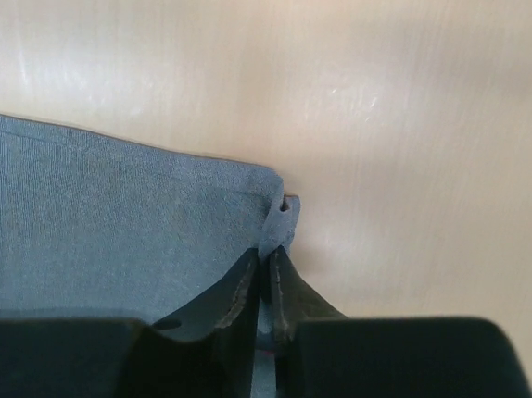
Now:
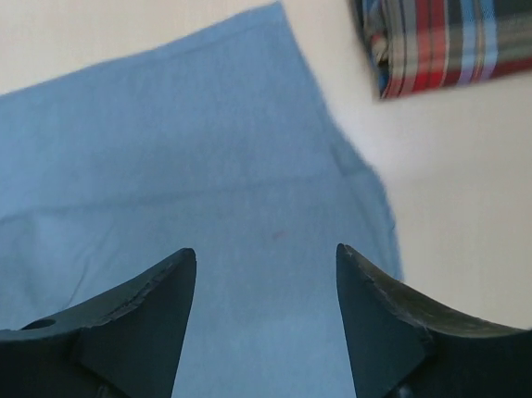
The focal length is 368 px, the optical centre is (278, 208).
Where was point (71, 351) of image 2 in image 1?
on the gripper
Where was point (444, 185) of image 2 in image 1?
out of view
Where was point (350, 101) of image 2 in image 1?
out of view
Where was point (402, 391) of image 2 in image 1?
on the gripper
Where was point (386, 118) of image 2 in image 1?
out of view
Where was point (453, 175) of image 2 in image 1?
out of view
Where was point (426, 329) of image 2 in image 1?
on the gripper
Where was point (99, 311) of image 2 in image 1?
on the gripper
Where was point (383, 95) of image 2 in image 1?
out of view
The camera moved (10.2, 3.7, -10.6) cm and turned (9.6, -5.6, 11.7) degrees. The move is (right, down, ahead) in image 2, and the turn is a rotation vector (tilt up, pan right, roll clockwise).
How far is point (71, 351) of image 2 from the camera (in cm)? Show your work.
Match in image 1: it moves with the camera, so can't triangulate
Depth by eye ≈ 6.1 cm
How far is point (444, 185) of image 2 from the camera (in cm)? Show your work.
Match in image 1: out of view, so can't triangulate
Depth by eye ≈ 25.7 cm
